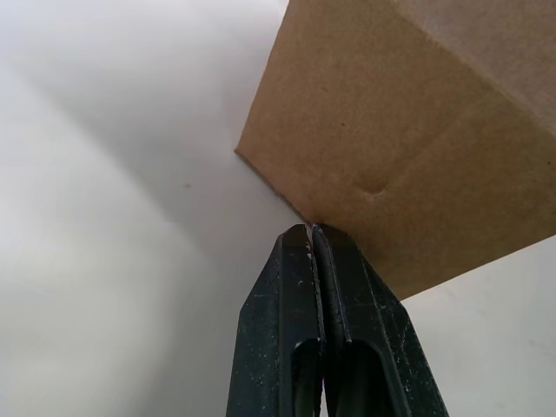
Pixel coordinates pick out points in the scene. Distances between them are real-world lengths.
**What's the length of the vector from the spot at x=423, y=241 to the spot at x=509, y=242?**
Approximately 1.7cm

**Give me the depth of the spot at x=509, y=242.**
Approximately 6.7cm

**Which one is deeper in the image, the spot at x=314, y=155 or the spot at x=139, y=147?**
The spot at x=139, y=147

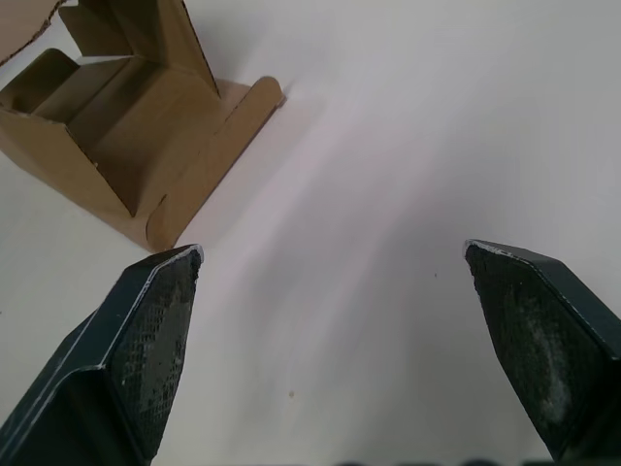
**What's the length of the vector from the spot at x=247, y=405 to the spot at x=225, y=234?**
Approximately 7.0cm

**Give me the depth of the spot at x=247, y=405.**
Approximately 12.5cm

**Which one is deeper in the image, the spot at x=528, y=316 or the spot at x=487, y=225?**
The spot at x=487, y=225

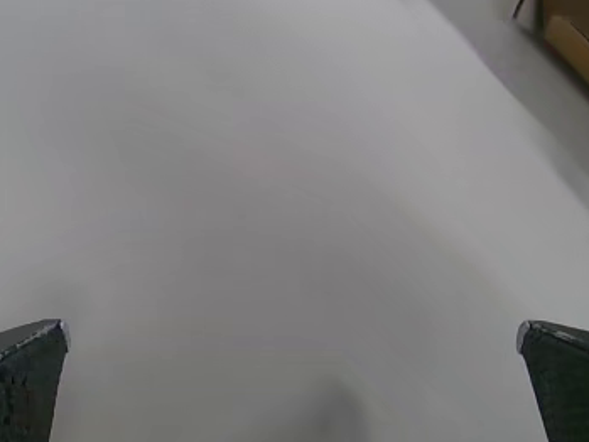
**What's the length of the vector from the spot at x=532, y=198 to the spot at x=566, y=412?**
Approximately 8.9cm

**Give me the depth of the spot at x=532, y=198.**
Approximately 17.0cm

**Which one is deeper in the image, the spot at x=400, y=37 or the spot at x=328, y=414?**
The spot at x=400, y=37

